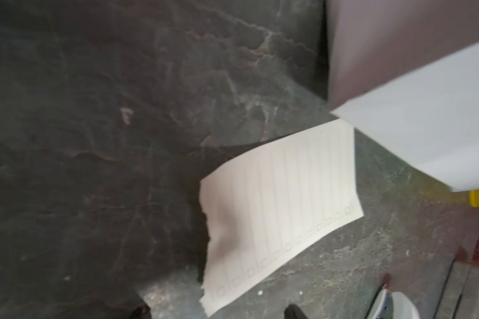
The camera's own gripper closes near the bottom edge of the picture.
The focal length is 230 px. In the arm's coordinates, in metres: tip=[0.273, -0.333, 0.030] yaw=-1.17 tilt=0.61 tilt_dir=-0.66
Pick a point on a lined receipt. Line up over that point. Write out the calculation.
Lined receipt: pixel (280, 195)
Going straight down, the gripper lands at: (196, 293)
Error right in the image ≈ 0.054 m
Error up in the image ≈ 0.040 m
Image right, in the arm's axes = (cos(yaw), sin(yaw)) = (cos(-1.17), sin(-1.17)) = (0.390, -0.921)
Image up, in the arm's axes = (-sin(yaw), cos(yaw)) = (0.921, 0.390)
Move = error right * image right + error up * image up = 0.054 * (0.390, -0.921) + 0.040 * (0.921, 0.390) = (0.058, -0.034) m
Target = tip + move = (0.273, -0.333) + (0.058, -0.034) = (0.331, -0.367) m
Distance to move = sqrt(0.058^2 + (-0.034)^2) = 0.067 m
Lined up before the move (within 0.02 m)? 0.067 >= 0.02, so no
